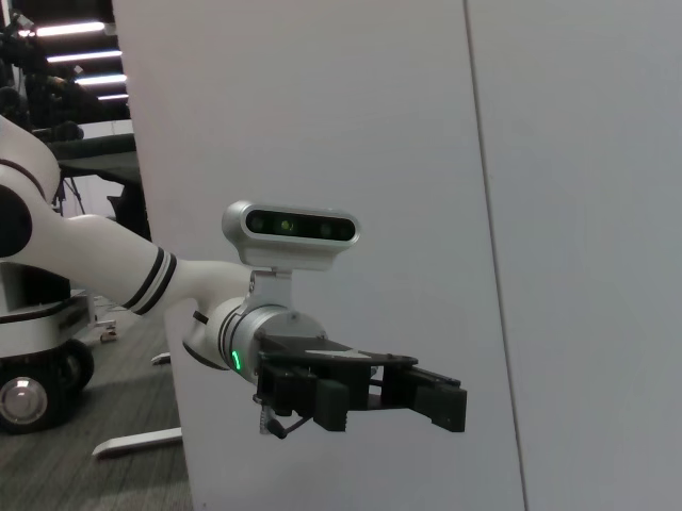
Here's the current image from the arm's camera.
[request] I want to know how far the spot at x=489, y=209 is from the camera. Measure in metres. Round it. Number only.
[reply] 0.81
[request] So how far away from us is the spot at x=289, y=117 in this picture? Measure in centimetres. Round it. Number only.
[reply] 78
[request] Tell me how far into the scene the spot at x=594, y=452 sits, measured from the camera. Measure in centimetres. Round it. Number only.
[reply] 85
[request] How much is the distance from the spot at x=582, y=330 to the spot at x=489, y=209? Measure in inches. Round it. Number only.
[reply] 8
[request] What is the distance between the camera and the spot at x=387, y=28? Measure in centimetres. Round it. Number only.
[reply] 78
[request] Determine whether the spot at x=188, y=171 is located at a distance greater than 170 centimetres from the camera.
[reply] no
